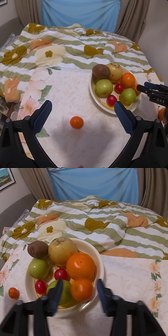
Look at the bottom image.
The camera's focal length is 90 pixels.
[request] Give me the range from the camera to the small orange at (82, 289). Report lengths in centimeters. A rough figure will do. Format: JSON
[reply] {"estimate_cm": 13}
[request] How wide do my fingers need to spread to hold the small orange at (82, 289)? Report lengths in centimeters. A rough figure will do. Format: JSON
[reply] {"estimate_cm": 4}
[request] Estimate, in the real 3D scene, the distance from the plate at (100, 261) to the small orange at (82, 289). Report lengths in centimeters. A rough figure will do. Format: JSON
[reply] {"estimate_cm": 7}
